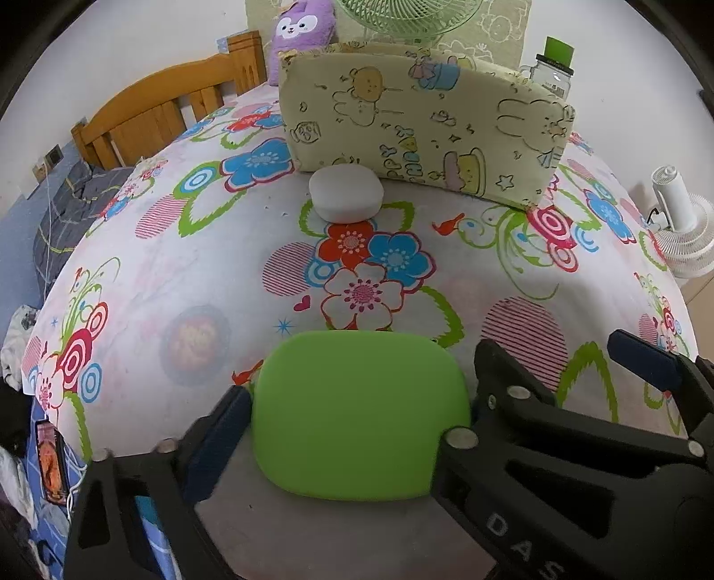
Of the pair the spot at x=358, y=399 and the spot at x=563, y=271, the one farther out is the spot at x=563, y=271.
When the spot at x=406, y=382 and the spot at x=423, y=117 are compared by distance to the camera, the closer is the spot at x=406, y=382.
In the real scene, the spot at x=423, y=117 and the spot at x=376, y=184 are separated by 2.2 in, point to point.
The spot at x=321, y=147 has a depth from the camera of 6.7 in.
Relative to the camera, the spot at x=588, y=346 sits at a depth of 4.9 in.
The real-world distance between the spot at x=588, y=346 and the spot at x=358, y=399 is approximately 5.6 in.
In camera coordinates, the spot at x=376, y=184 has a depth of 6.3 in.
